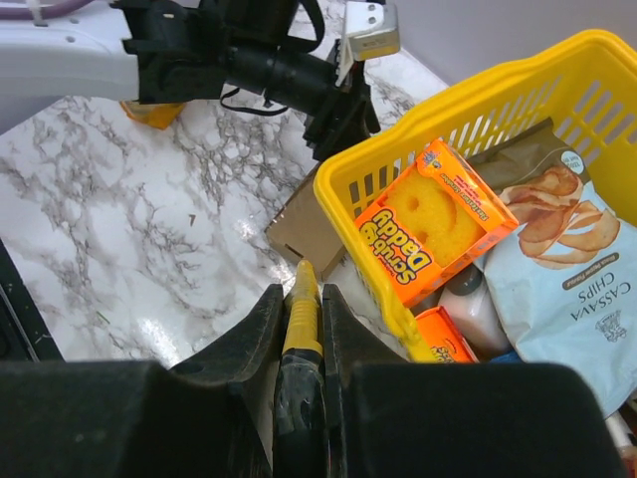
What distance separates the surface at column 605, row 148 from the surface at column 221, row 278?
484 mm.

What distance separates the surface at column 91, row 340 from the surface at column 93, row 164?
282 mm.

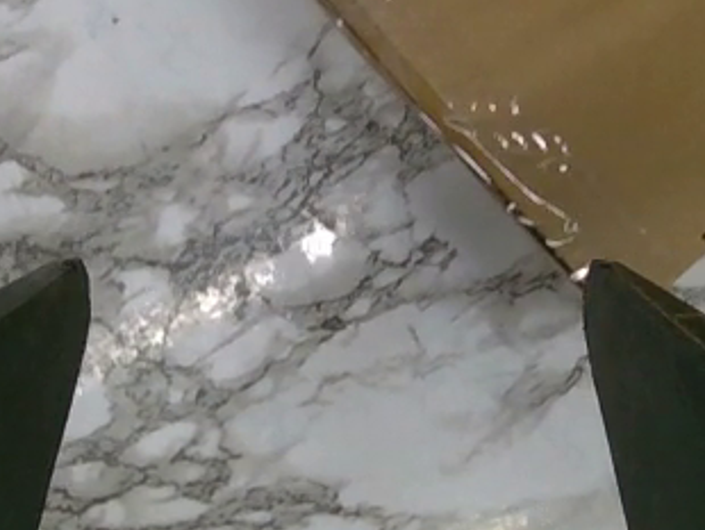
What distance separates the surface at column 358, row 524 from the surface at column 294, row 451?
32 mm.

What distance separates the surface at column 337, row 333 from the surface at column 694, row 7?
151 mm.

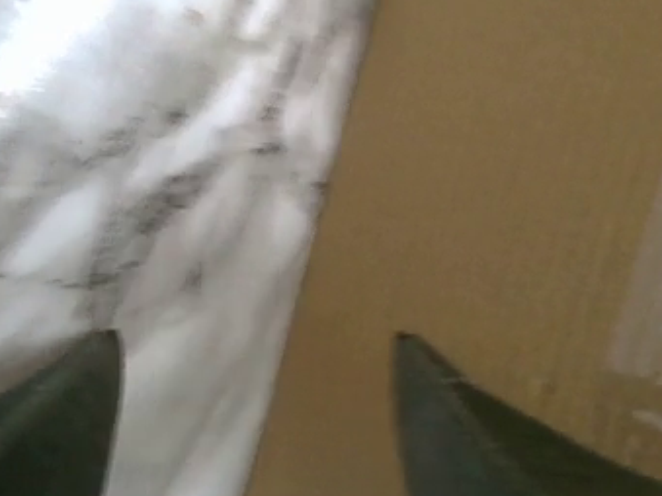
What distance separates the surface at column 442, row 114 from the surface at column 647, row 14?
44 mm.

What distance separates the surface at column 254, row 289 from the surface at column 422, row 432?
72 mm.

